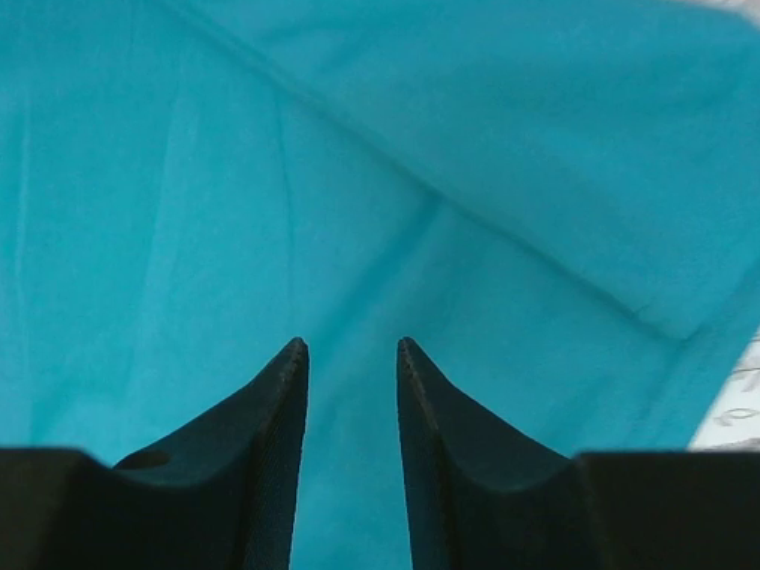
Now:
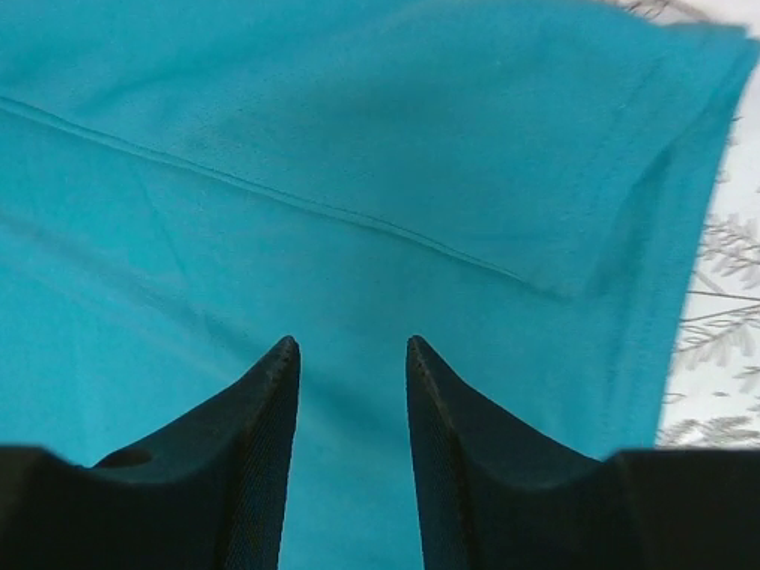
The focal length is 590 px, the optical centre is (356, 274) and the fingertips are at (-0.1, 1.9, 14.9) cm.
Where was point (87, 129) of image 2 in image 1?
[258, 54]
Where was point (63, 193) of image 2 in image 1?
[197, 106]
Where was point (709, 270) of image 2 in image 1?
out of view
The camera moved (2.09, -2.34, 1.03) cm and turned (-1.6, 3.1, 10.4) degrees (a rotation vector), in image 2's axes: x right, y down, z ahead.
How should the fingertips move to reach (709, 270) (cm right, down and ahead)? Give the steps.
In image 1: out of view, so can't triangulate
Estimated depth ~ 18.4 cm
Right of the camera ~ 11.2 cm
Down from the camera ~ -0.1 cm
From the fingertips = (right, down, depth) - fingertips = (11.2, -0.1, 18.4) - (-0.1, 1.9, 14.9) = (11.3, -2.0, 3.5) cm
Between the fingers? no
